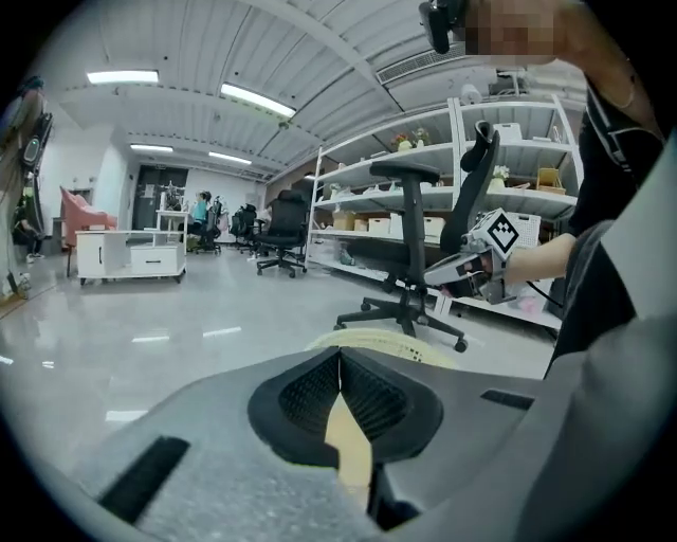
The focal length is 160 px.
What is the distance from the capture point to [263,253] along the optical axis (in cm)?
309.9

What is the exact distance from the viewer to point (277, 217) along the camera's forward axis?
2.068m

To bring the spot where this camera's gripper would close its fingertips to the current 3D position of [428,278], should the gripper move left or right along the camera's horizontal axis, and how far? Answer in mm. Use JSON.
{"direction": "right", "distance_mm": 151}

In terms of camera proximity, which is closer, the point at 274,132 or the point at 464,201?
the point at 464,201

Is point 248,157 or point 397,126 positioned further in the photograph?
point 248,157

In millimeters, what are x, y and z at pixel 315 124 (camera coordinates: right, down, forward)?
(-461, -3030, 2685)

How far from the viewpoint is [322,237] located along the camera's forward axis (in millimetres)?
2455

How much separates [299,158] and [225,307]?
188.80 inches

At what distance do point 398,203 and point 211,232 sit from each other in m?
3.358

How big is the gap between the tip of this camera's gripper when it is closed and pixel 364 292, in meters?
1.478

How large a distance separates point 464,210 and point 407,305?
1.649 ft

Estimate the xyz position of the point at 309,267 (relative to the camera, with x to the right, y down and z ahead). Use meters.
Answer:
(-0.467, -0.010, 2.615)

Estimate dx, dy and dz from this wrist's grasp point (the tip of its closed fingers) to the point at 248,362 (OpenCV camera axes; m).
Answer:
(-0.322, 0.279, 0.360)

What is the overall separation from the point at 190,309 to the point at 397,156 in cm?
210.0

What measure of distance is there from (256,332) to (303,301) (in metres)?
0.499

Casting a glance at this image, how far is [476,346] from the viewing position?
672 mm

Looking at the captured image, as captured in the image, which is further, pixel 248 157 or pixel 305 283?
pixel 248 157

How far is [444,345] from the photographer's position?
70.7 cm

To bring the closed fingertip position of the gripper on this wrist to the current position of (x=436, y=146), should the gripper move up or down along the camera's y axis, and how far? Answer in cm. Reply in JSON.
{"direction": "up", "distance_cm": 113.2}

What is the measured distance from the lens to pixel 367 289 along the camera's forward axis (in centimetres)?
169.1

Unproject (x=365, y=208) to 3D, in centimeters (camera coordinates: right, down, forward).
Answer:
(38.1, -82.3, 209.8)

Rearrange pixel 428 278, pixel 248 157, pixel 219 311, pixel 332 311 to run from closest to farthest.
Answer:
pixel 428 278 < pixel 219 311 < pixel 332 311 < pixel 248 157

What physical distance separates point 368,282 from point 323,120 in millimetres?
3287

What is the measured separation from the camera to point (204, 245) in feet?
9.314

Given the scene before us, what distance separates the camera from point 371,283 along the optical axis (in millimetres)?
2037

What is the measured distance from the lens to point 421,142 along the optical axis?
1.306m

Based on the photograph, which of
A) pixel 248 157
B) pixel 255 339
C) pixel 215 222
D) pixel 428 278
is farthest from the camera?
pixel 248 157
